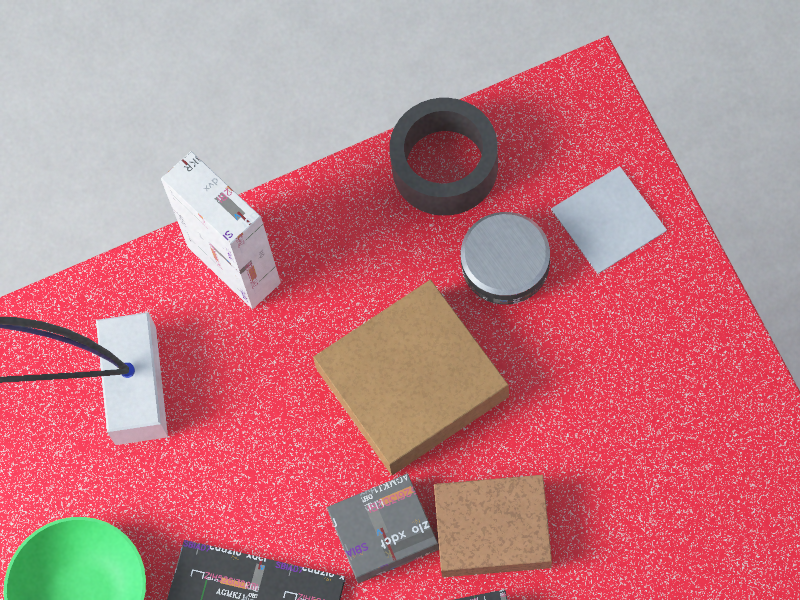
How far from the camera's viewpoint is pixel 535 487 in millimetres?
2022

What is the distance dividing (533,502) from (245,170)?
1.209 m

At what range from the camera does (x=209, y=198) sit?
6.488 feet

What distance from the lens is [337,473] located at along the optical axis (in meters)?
2.067

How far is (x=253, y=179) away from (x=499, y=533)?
47.44 inches

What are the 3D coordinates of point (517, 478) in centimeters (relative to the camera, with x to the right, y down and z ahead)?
(10.8, 16.4, 202.6)

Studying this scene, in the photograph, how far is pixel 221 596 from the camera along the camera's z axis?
2.023 metres

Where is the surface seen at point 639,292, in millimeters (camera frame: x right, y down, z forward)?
(229, -7, 2112)

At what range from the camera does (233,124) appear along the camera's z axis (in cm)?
314.3

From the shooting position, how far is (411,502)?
6.648 ft

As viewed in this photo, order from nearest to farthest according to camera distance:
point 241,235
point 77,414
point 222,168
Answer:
1. point 241,235
2. point 77,414
3. point 222,168

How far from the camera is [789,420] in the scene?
2062 mm

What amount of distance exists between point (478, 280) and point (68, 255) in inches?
44.78

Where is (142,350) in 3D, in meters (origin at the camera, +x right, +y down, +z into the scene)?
(-0.241, 0.047, 2.067)

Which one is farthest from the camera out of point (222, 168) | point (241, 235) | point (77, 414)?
point (222, 168)

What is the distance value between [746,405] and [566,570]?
23.2 cm

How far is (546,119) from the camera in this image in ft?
7.144

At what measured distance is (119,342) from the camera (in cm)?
207.1

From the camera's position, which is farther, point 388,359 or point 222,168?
point 222,168

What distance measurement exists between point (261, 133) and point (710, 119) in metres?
0.635

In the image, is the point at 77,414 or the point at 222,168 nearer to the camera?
the point at 77,414

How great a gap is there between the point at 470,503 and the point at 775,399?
1.004 feet
